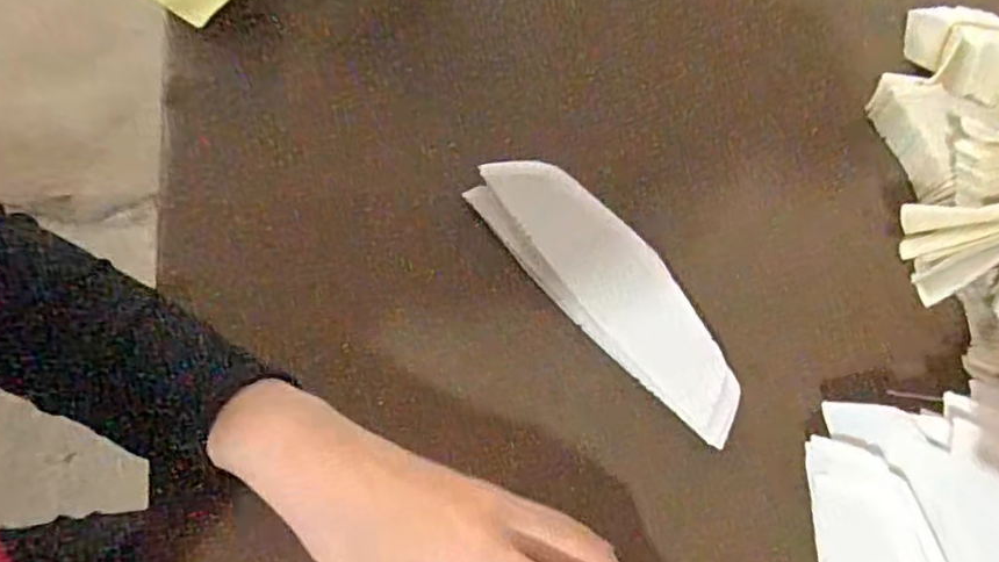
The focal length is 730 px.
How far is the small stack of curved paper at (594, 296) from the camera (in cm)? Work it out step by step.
Opposite edges: (480, 165), (735, 420)
True size ≈ 19.9 cm
Apparent size = sqrt((735 - 480)^2 + (420 - 165)^2) = 361 px
Distance = focal length * true size / apparent size = 730 * 19.9 / 361 = 40.2 cm
